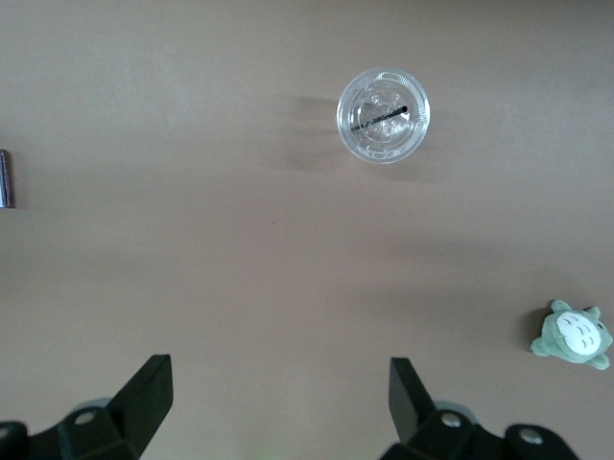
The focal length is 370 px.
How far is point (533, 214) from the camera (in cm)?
54.9
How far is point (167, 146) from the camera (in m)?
0.541
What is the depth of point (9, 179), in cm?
55.5
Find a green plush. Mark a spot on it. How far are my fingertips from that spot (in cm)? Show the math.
Where the fingertips would meet: at (284, 366), depth ≈ 16.4 cm
Green plush: at (574, 335), depth ≈ 53.7 cm
Forward = object depth - fingertip depth = 53.7 - 16.4 = 37.3 cm
Right of the fingertips ≈ 39.8 cm
Down from the fingertips ≈ 9.3 cm
Total distance = sqrt(forward^2 + right^2 + down^2) = sqrt(37.3^2 + 39.8^2 + 9.3^2) = 55.3 cm
